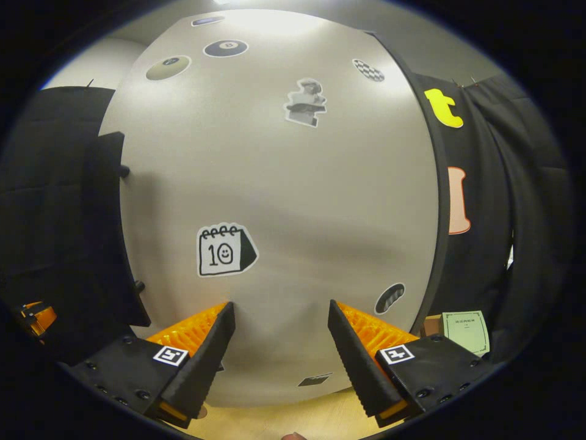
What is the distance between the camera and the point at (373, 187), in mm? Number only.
161
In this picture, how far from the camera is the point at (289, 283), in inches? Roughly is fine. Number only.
6
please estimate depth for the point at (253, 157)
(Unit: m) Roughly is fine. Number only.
0.14
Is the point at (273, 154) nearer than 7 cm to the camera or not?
no
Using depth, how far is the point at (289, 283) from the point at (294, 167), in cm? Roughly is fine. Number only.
11
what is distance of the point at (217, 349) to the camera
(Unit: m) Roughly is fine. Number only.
0.09
